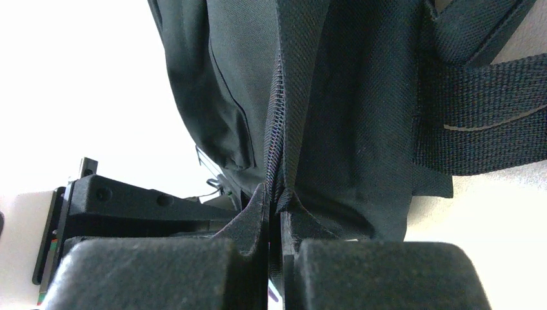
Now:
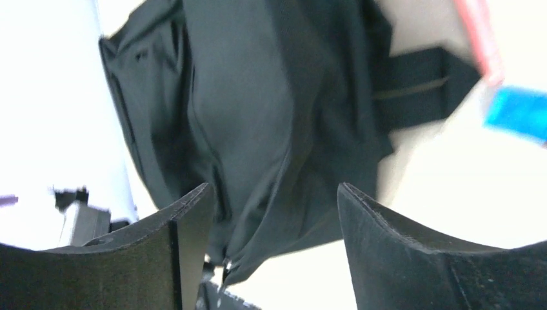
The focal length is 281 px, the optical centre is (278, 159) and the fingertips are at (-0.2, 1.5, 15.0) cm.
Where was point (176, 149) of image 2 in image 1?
[198, 89]
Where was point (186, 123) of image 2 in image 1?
[209, 62]
